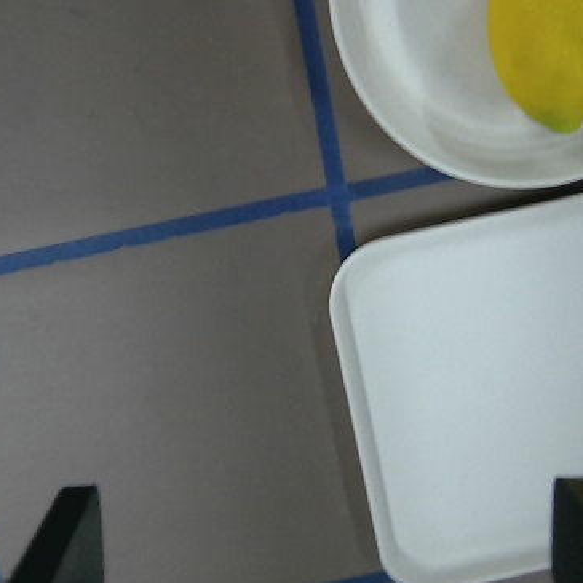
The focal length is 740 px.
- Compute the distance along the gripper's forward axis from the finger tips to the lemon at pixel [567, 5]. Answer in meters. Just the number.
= 0.179
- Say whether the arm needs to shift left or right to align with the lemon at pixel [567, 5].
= right
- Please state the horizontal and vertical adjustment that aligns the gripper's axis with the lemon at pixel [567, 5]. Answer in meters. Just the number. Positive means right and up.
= 0.118, 0.136
